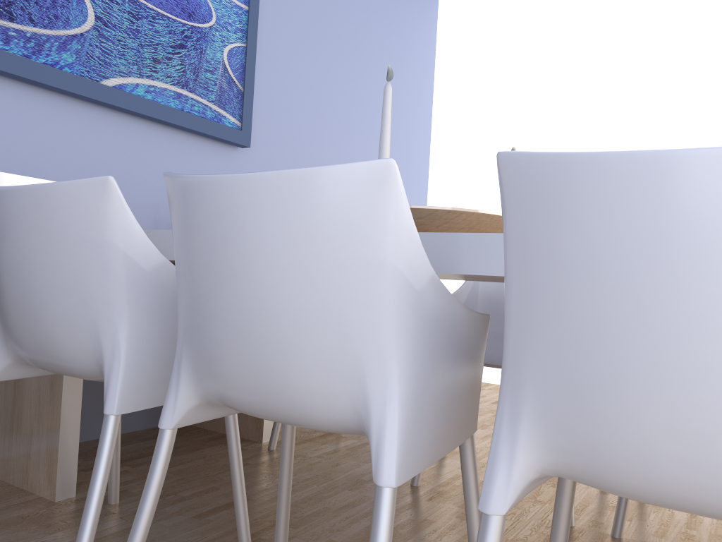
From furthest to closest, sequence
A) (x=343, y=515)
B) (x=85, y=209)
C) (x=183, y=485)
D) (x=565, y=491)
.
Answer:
(x=183, y=485)
(x=343, y=515)
(x=85, y=209)
(x=565, y=491)

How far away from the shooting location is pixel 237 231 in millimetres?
874

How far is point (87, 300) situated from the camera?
1146 mm

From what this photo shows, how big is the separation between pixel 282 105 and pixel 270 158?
0.28 m

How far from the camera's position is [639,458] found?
2.12 feet

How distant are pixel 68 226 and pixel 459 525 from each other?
1.21 meters

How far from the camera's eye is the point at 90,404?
2.24m

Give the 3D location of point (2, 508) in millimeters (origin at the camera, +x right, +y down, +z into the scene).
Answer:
(-911, 603, 1590)

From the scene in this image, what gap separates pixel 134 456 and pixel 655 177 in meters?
1.96

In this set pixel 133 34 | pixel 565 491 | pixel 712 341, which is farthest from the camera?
pixel 133 34

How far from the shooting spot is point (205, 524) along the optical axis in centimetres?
157

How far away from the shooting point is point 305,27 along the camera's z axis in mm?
3200

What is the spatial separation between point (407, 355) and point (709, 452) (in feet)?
1.22

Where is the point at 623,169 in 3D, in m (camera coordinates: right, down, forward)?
(0.25, -0.10, 0.60)

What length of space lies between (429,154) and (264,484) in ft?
10.0

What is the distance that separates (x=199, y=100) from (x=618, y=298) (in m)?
2.23

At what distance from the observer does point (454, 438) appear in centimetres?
99

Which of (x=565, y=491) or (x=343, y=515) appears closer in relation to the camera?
(x=565, y=491)

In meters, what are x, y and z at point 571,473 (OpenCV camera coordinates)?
(0.24, 0.23, 0.72)

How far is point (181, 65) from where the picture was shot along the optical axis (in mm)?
2442

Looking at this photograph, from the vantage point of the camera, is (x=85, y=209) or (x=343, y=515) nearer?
(x=85, y=209)

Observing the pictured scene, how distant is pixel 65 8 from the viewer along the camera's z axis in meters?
2.03

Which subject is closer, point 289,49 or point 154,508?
point 154,508
